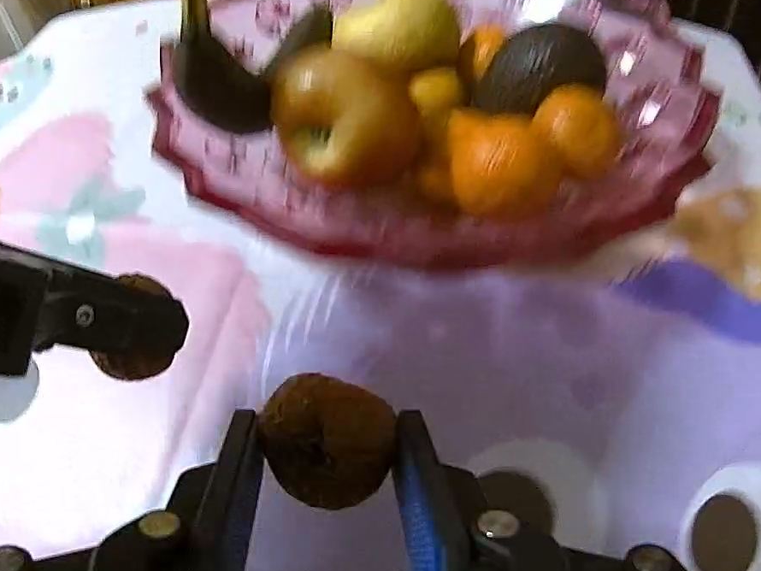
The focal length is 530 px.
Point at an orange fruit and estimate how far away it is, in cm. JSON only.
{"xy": [573, 118], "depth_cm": 19.2}
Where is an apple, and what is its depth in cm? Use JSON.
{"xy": [350, 126], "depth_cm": 19.7}
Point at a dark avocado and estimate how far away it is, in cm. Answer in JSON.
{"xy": [545, 56], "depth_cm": 21.4}
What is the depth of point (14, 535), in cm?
20.1
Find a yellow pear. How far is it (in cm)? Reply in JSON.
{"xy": [407, 29], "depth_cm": 24.1}
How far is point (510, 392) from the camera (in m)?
0.203
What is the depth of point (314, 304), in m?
0.239
